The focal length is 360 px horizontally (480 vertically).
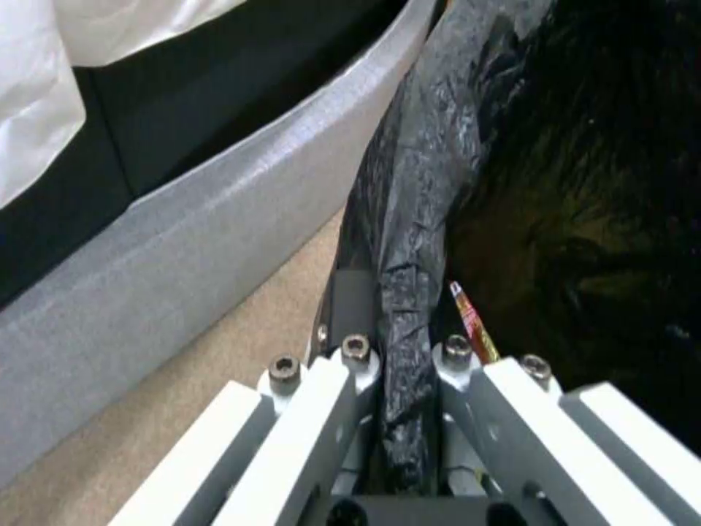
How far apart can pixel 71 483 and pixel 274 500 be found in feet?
1.600

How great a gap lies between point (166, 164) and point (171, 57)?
8.8 cm

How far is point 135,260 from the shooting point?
358 mm

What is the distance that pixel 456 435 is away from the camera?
94 mm

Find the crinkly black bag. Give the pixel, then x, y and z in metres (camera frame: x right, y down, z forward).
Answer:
(410,242), at (0.018, -0.004, 0.104)

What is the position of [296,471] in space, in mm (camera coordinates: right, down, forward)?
(-10, 28, 64)

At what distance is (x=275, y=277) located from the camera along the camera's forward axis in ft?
1.908

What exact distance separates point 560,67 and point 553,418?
0.471 feet

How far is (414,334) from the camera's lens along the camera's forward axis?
96 millimetres

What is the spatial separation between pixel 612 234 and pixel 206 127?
1.226 ft

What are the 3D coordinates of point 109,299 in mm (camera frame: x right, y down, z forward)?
(-246, 29, 359)

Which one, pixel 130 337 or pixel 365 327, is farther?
pixel 130 337

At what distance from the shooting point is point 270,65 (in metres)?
0.420

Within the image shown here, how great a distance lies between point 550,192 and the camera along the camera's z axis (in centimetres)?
21.0

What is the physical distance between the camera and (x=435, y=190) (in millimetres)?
110

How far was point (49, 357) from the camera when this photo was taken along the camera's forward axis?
1.121 ft

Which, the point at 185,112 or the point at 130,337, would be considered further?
the point at 130,337

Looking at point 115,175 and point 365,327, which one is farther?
point 115,175
